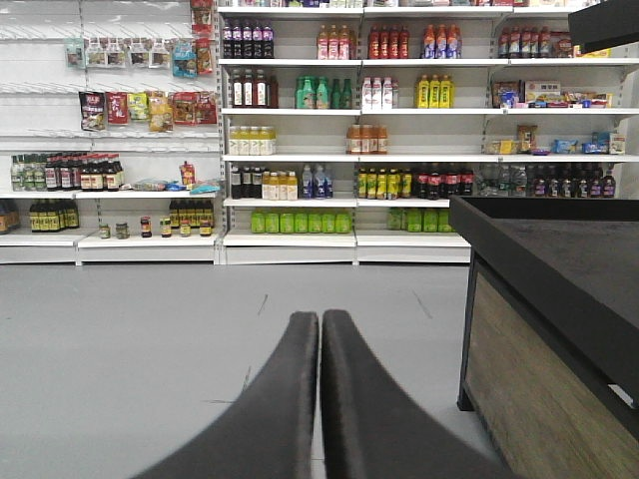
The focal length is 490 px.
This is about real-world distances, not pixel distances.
[request] Let me check the distance from the spot at column 195, row 401 to the spot at column 214, row 332.
[reply] The Euclidean distance from the spot at column 195, row 401 to the spot at column 214, row 332 measures 0.53 m.
[request] What's the distance to the spot at column 214, row 332 from the camera position?
[reply] The distance from the camera to the spot at column 214, row 332 is 2.22 m.
[request] Farther one, the spot at column 169, row 322 or the spot at column 270, row 258?
[reply] Of the pair the spot at column 169, row 322 and the spot at column 270, row 258, the one farther out is the spot at column 270, row 258.
[request] Tell me how far into the scene the spot at column 195, row 401 sits, measured from the camera.
[reply] The distance from the camera to the spot at column 195, row 401 is 1.71 m.
[request] depth of the spot at column 521, row 73
[reply] The distance between the camera and the spot at column 521, row 73 comes out to 3.20 m.
[request] Distance from camera to the spot at column 407, row 369: does it exceed 0.89 m? (yes/no)
[reply] yes
[request] Estimate the distance from the camera to the spot at column 191, row 60.
[reply] The spot at column 191, row 60 appears at a camera distance of 3.21 m.
[request] Let me check the distance from the spot at column 191, row 60 to the spot at column 169, row 322.
[reply] In the real scene, the spot at column 191, row 60 and the spot at column 169, row 322 are separated by 1.77 m, point to point.
